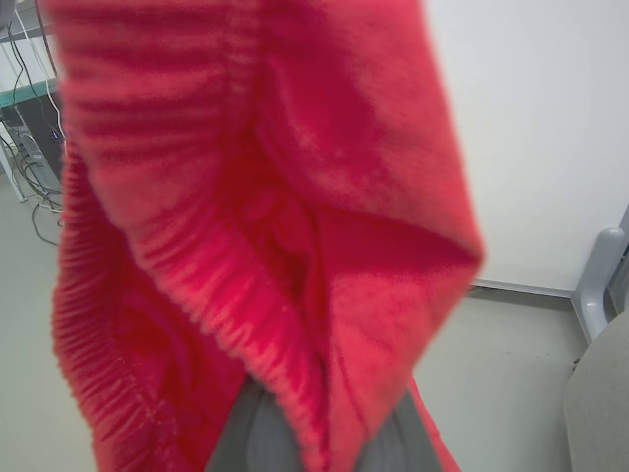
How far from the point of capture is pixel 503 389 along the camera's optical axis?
577 millimetres

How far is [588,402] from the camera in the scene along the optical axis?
0.362 m

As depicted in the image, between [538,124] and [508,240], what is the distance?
234mm

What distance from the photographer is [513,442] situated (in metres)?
0.505

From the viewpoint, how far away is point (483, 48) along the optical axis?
1.520ft

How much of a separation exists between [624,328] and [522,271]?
1.053 ft

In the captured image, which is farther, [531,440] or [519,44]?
[531,440]

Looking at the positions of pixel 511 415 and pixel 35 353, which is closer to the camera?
pixel 511 415

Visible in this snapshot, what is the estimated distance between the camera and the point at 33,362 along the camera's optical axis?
79.2 centimetres

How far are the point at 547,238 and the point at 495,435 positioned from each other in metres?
0.373

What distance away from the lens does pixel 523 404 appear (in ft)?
1.809

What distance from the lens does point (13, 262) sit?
118.4 cm

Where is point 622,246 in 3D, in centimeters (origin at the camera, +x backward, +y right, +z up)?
(-55.2, 57.3, -1.9)

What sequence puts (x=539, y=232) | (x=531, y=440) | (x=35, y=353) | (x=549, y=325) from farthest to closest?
(x=35, y=353) → (x=549, y=325) → (x=539, y=232) → (x=531, y=440)

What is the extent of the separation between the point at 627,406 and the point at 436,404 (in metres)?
0.329

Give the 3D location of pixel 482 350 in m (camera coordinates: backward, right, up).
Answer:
(-0.650, 0.351, -0.240)

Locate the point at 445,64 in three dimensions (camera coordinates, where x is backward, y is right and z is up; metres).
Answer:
(-0.489, 0.207, 0.270)

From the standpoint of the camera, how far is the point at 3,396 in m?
0.721

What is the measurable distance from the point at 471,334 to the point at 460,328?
0.024 m

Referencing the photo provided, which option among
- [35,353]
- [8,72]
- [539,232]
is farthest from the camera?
[8,72]

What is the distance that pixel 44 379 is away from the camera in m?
0.742

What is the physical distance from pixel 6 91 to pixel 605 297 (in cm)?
210.0
